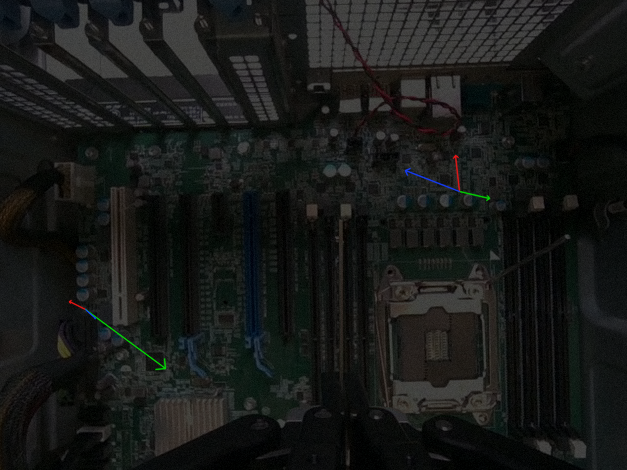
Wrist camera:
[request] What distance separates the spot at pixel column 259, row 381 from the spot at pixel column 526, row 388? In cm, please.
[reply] 17.0
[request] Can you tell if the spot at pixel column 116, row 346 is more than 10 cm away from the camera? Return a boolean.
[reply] True
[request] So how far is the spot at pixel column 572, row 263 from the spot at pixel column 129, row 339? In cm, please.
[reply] 29.1
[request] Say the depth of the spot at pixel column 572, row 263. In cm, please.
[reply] 24.5
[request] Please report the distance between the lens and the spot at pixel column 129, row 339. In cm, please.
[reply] 25.0
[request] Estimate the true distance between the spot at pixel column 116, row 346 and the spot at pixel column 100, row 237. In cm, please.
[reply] 7.1
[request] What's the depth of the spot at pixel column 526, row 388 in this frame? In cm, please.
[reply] 24.1
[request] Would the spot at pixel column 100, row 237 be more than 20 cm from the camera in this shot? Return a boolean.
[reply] True
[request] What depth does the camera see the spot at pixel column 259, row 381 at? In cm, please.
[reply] 24.9
